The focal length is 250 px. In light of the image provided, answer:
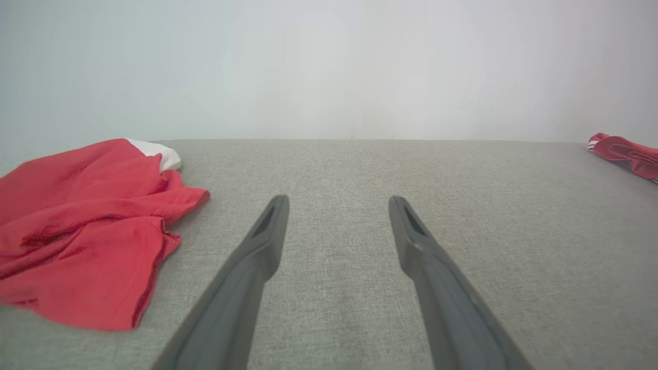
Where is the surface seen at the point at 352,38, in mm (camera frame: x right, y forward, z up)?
(44, 468, 300)

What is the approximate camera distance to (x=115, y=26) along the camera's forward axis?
41.0 centimetres

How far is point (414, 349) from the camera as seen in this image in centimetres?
14.4

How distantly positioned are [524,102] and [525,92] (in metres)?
0.024

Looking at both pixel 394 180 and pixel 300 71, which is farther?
pixel 300 71

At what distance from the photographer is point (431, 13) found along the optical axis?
45.9cm

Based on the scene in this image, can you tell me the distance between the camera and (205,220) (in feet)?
0.711

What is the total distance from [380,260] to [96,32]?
60.9 centimetres

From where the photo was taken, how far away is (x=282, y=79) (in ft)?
1.615

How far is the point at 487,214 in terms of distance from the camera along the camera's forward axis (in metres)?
0.240

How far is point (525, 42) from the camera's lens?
504 millimetres

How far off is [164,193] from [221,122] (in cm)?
36.7

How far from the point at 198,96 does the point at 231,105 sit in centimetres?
6.5

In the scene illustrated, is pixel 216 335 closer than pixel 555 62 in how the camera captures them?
Yes

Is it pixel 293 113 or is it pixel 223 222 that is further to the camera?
pixel 293 113

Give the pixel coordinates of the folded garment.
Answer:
(624,154)

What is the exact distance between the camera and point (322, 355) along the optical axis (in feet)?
0.458

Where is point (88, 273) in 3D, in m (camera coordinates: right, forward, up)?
(-0.158, 0.153, -0.052)
